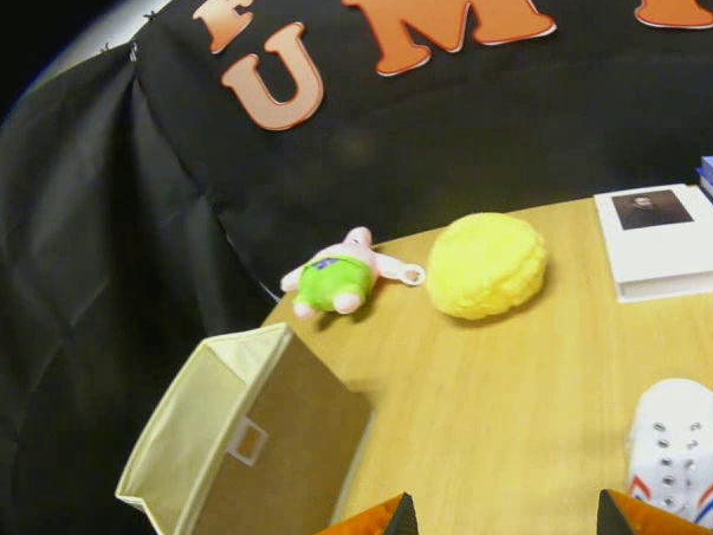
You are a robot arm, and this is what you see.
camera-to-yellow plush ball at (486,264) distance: 0.423 m
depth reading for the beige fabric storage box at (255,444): 0.305 m
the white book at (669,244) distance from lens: 0.357 m
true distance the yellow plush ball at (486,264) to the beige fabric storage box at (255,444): 0.323 m
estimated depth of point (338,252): 0.687 m
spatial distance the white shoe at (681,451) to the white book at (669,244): 0.320 m
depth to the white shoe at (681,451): 0.153 m
